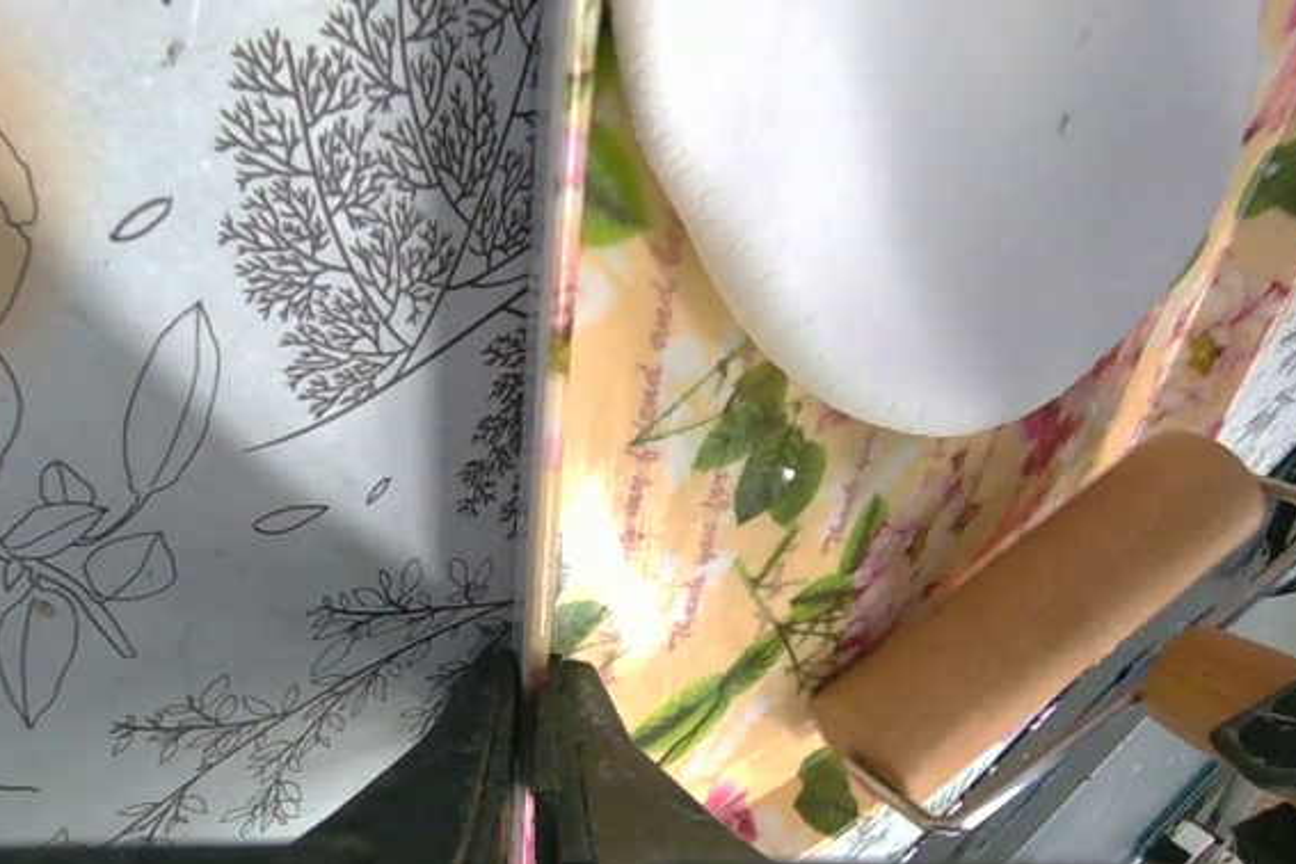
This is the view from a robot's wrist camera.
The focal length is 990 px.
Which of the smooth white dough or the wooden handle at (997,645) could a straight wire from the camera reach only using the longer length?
The wooden handle
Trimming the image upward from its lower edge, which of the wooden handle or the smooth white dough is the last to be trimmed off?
The smooth white dough
